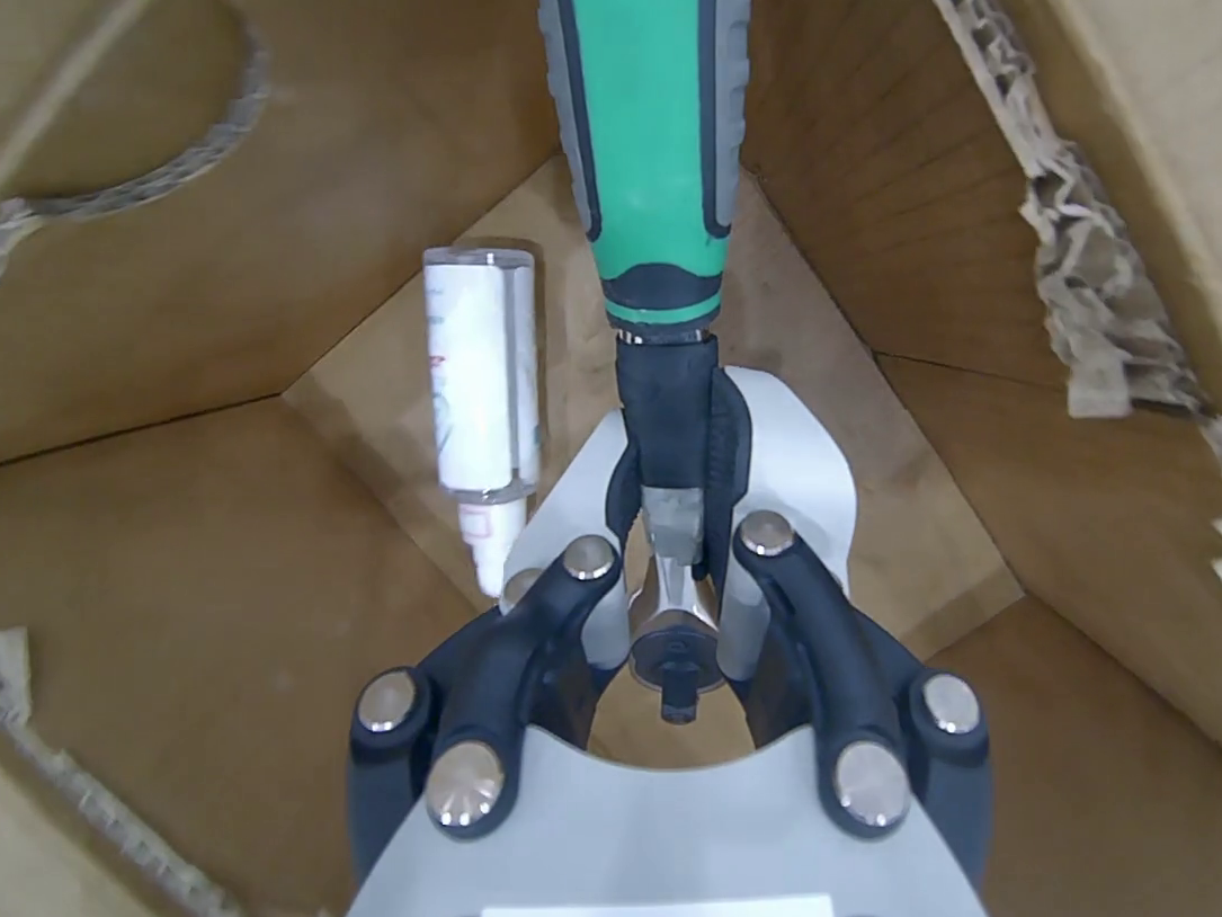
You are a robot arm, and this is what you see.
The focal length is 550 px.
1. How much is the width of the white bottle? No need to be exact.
4 centimetres
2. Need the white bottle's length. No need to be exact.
14 centimetres
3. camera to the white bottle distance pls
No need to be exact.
20 centimetres
